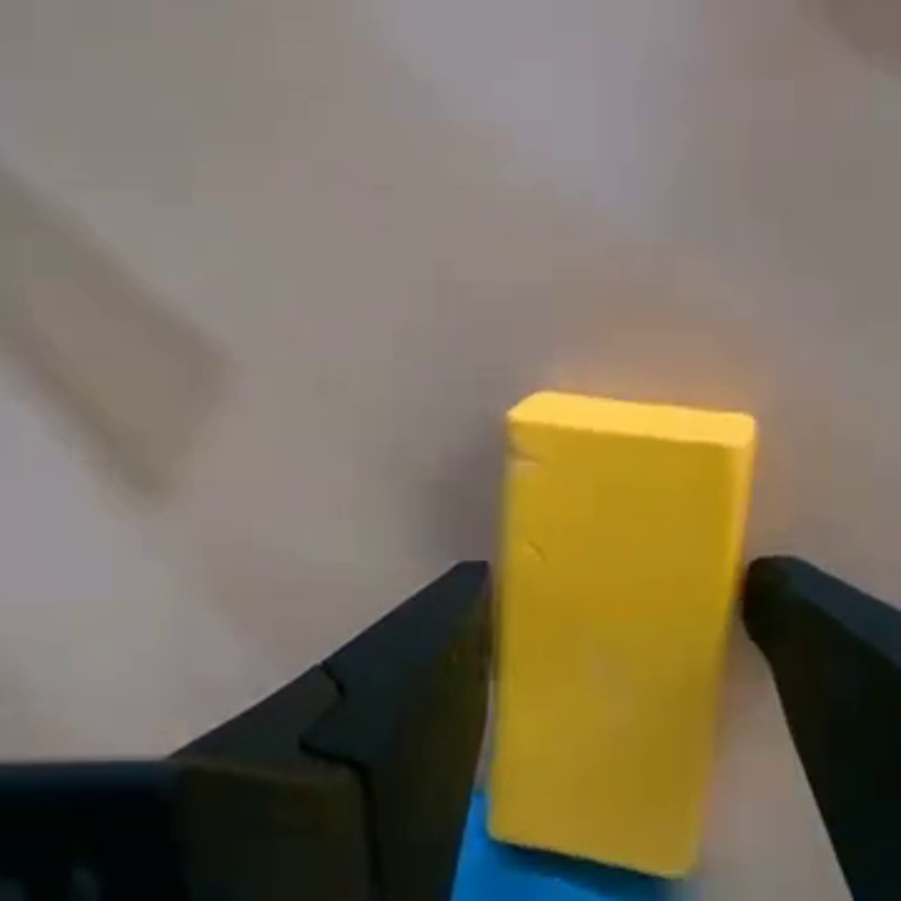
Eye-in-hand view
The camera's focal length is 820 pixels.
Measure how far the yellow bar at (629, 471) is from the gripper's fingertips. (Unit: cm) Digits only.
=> 1.9
